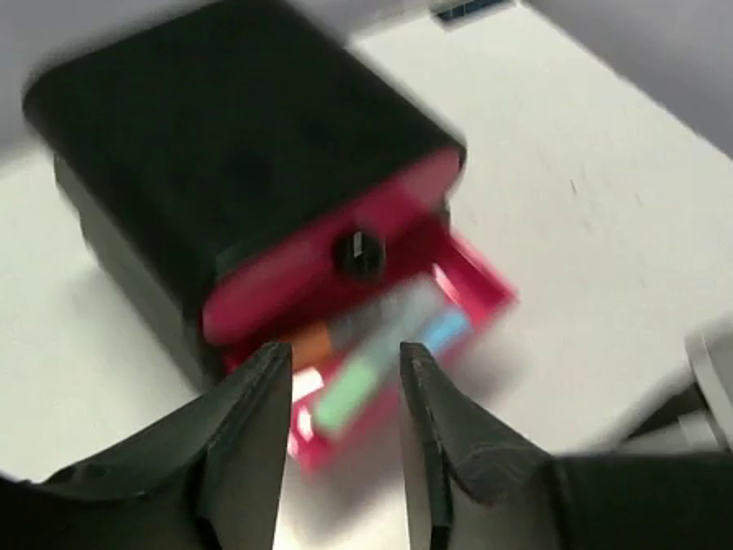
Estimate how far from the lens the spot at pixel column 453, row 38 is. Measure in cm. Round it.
71
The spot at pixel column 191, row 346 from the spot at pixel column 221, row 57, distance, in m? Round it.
0.18
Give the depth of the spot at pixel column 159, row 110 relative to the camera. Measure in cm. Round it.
36
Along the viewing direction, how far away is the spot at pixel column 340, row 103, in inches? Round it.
15
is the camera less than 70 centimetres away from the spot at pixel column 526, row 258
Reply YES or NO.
YES.
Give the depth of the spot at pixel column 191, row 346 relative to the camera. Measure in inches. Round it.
13
